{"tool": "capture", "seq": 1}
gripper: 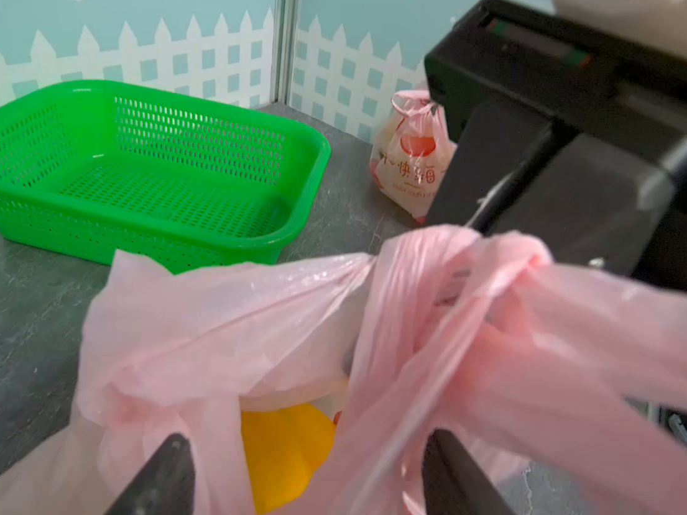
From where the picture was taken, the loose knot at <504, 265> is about 8.7 centimetres away.
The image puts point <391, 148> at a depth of 56.8 centimetres.
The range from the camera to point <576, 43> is 11.2 centimetres.
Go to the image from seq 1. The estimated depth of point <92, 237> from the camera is 38.7 centimetres.
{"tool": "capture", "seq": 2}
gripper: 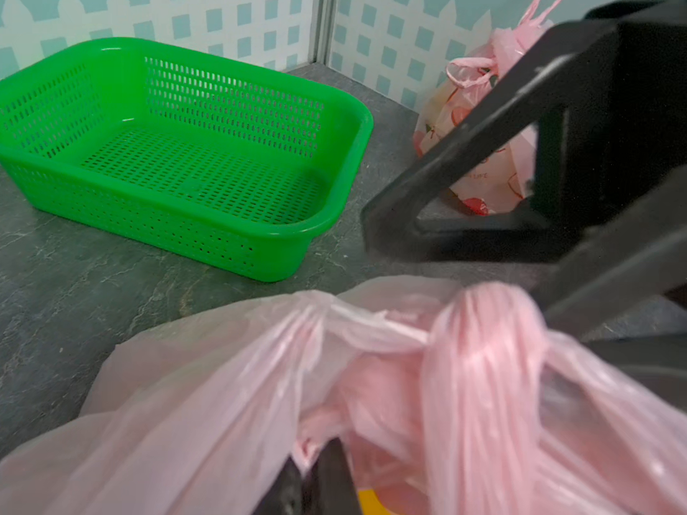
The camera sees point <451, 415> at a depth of 7.3 centimetres.
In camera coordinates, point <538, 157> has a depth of 12.9 centimetres.
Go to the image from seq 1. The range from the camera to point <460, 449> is 9.0 centimetres.
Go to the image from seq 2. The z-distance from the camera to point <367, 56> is 80.1 centimetres.
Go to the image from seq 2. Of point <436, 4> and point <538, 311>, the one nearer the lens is point <538, 311>.
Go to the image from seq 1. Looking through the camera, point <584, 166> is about 9.4 centimetres away.
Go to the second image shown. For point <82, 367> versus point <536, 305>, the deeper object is point <82, 367>.
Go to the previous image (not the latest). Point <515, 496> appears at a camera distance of 33.2 centimetres.
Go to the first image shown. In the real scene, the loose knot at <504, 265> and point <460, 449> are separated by 3.7 centimetres, point to point.
